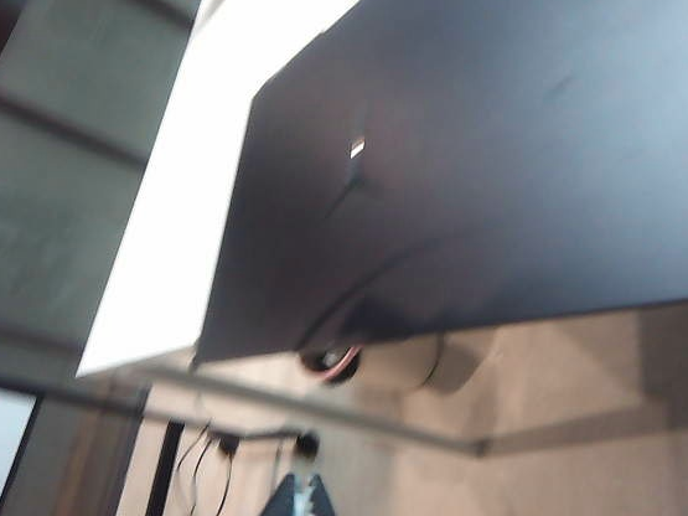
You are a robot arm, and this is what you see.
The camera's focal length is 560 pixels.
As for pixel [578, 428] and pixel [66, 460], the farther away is pixel [66, 460].
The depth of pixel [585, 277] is eighteen centimetres.
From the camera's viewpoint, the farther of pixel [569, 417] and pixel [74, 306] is pixel [74, 306].
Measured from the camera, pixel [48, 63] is two hundred fifty-eight centimetres away.
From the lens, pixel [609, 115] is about nineteen centimetres away.
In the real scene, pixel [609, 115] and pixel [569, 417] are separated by ninety-five centimetres, point to point.
